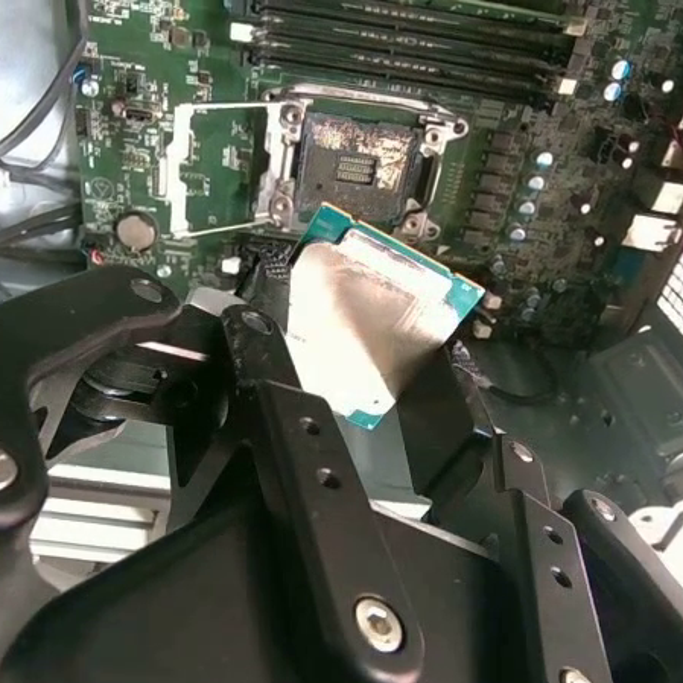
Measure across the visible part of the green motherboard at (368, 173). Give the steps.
Physical size ≈ 29.4 cm
Edge pixels: (82, 173), (667, 173)
Size in pixels = 667 - 82 = 585 px
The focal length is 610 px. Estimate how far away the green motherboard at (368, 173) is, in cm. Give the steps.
Distance = focal length * physical size / size in pixels = 610 * 29.4 / 585 = 30.7 cm
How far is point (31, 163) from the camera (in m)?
0.329
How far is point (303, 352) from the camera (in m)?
0.145
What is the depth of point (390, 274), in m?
0.138
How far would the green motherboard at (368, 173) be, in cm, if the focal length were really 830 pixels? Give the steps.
Distance = focal length * physical size / size in pixels = 830 * 29.4 / 585 = 41.7 cm
